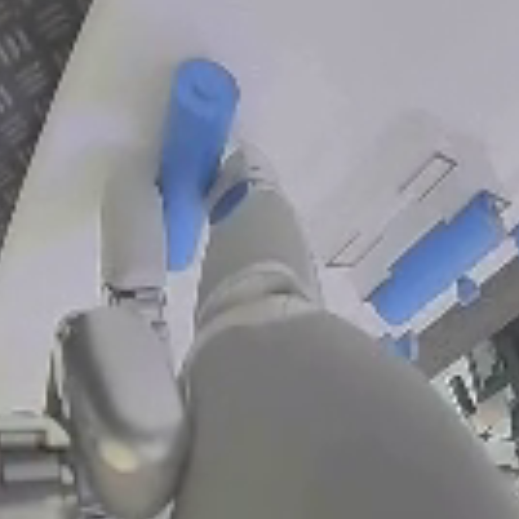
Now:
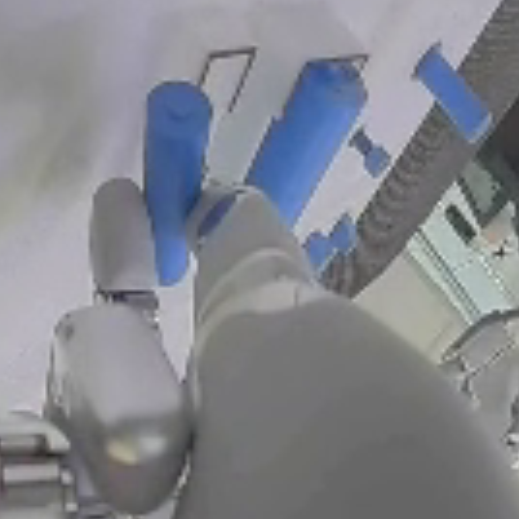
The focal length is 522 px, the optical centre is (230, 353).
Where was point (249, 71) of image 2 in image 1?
[446, 171]
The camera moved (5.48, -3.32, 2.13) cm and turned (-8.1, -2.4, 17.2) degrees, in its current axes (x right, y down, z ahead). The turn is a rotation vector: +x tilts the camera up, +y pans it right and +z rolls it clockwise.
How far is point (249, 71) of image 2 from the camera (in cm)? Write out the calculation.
Same point in image 1: (446, 171)
Lens distortion: too large to triangulate
Estimated depth ≈ 13.4 cm
